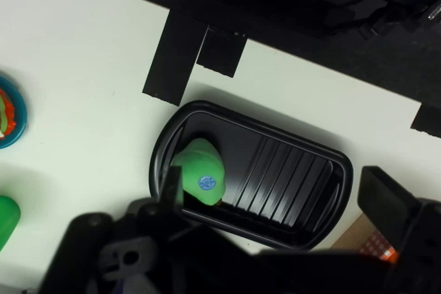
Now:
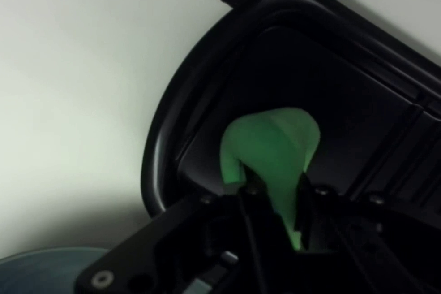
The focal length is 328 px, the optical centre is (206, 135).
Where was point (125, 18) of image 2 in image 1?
[128, 116]
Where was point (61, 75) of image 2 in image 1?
[103, 146]
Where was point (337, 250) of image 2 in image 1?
on the gripper
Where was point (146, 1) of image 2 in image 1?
[137, 108]
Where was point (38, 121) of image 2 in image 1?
[96, 168]
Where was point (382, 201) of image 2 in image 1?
on the gripper
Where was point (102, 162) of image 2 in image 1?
[129, 181]
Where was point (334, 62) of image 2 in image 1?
[225, 122]
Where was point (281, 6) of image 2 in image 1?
[194, 109]
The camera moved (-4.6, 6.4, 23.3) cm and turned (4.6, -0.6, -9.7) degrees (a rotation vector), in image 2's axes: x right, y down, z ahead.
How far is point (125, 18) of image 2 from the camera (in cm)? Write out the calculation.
In image 1: (128, 116)
Lens distortion: small
With the camera's turn undone = (128, 116) rotated by (-4.6, 0.6, 9.7) degrees = (134, 130)
Shift in y = 130 - 18 = 112 px
Pixels from centre = 130 - 135 = -5 px
Depth = (focal length * move down - pixels from centre * move ahead) / shift = (328 * 6.4 - (-5) * 23.3) / 112 = (2099.2 - (-116.5)) / 112 = 2215.7 / 112 = 19.8 cm
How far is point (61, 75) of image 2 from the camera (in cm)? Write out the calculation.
In image 1: (103, 146)
Lens distortion: small
With the camera's turn undone = (103, 146) rotated by (-4.6, 0.6, 9.7) degrees = (104, 155)
Shift in y = 155 - 75 = 80 px
Pixels from centre = 155 - 135 = 20 px
Depth = (focal length * move down - pixels from centre * move ahead) / shift = (328 * 6.4 - 20 * 23.3) / 80 = (2099.2 - 466) / 80 = 1633.2 / 80 = 20.4 cm
